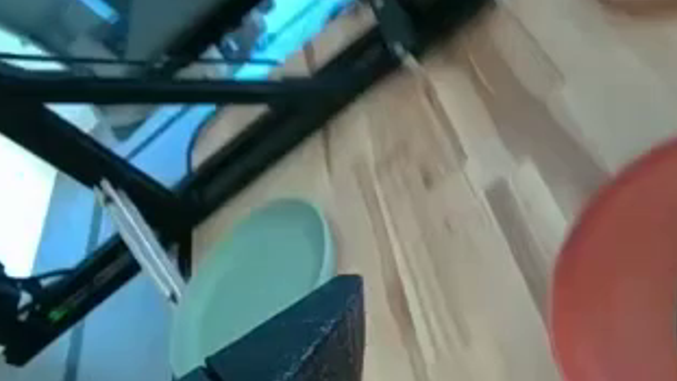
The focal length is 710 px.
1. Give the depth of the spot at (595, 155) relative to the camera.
Somewhere near 47.3cm.
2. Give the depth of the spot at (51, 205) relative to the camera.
Somewhere near 342.8cm.
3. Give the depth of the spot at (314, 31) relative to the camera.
Somewhere near 87.9cm.
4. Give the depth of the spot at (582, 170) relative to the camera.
Somewhere near 47.3cm.
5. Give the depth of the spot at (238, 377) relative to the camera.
Somewhere near 7.3cm.
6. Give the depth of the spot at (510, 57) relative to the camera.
Somewhere near 59.7cm.
